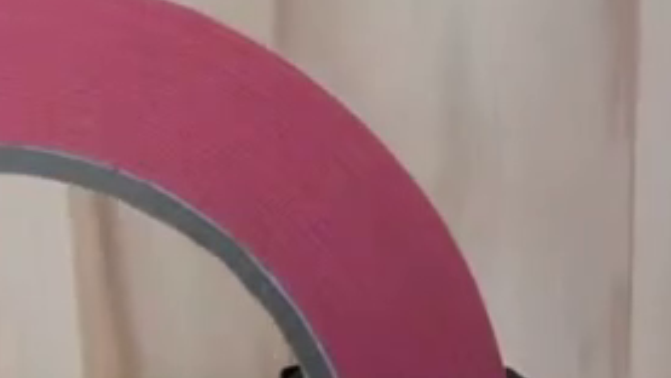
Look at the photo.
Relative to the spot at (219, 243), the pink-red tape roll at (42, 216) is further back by 24.9 centimeters.
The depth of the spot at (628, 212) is 30.8 centimeters.
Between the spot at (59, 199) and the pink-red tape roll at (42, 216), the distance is 1.1 centimeters.
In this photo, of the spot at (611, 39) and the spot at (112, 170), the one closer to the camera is the spot at (112, 170).
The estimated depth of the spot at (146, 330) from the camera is 33.5 centimeters.
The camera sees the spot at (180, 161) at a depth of 8.7 centimeters.
